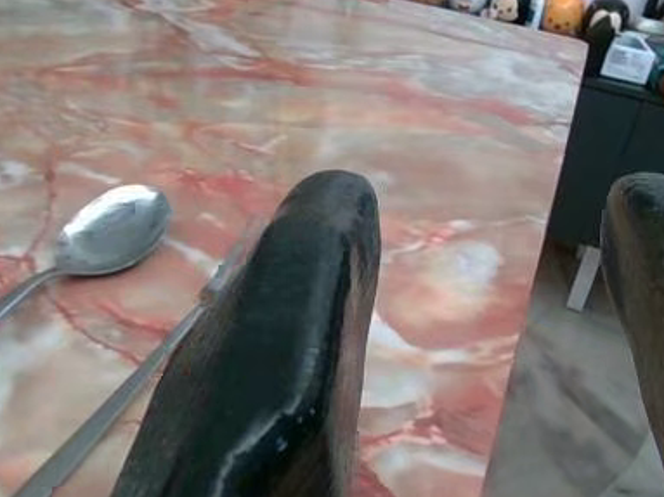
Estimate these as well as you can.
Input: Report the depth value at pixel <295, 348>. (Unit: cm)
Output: 6.0 cm
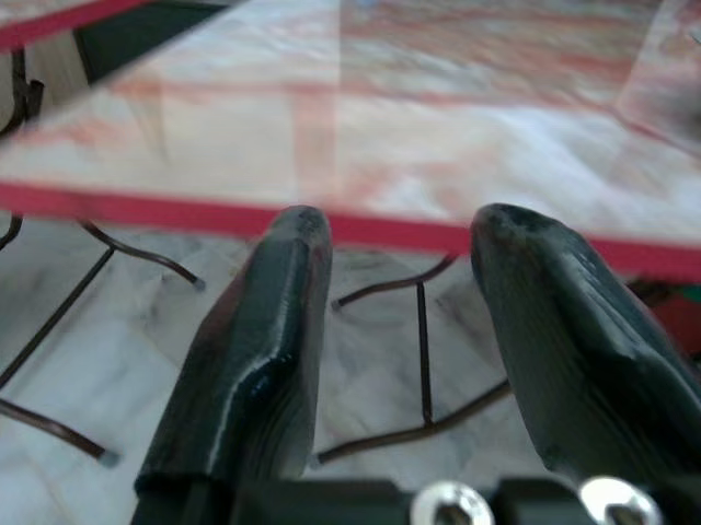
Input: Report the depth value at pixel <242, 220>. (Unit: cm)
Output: 19.0 cm
